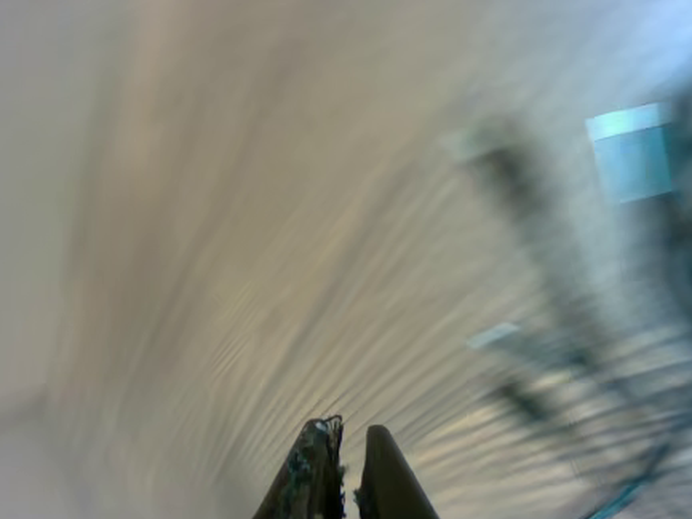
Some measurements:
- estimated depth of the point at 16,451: 96.6 cm
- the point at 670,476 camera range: 20.3 cm
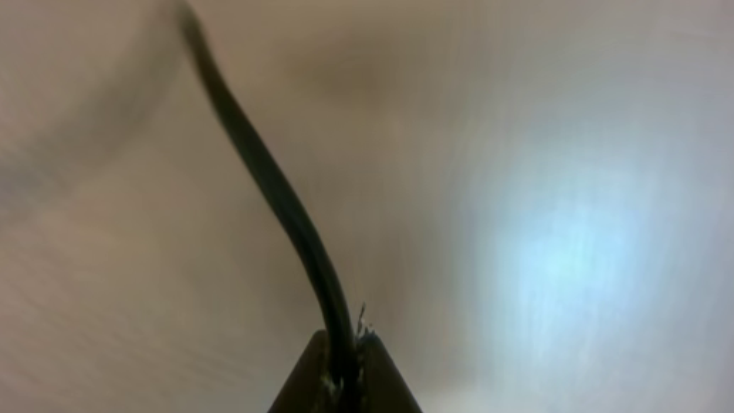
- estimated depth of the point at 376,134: 22.6 cm
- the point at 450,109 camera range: 22.2 cm
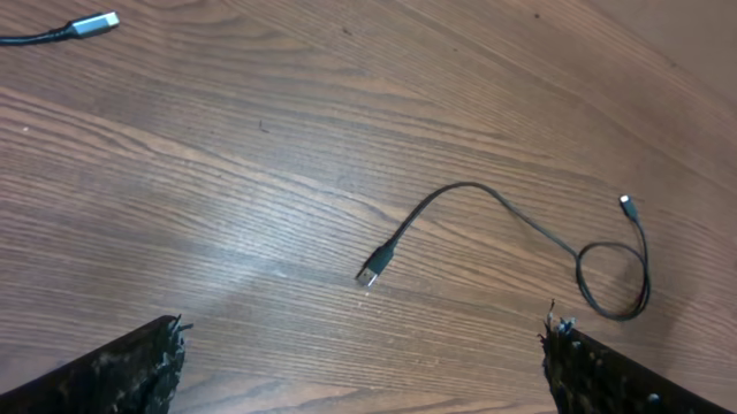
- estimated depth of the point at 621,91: 53.4 cm
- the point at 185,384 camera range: 26.6 cm
